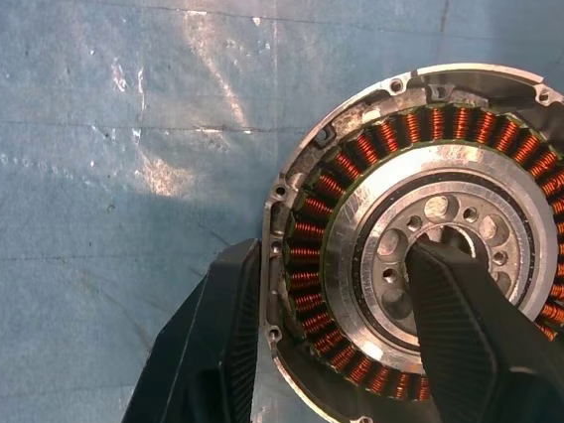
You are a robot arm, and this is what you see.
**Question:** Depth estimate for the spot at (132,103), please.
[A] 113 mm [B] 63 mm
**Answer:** A

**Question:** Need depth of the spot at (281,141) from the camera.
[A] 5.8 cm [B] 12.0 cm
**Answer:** B

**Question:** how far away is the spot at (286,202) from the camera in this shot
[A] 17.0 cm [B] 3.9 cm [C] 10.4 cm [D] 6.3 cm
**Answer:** C

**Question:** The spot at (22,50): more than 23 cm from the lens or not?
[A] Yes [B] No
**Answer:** B

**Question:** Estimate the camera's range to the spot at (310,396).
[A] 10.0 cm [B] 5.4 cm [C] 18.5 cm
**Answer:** A

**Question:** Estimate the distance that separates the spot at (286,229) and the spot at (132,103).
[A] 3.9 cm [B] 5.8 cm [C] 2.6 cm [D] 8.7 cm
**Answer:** B

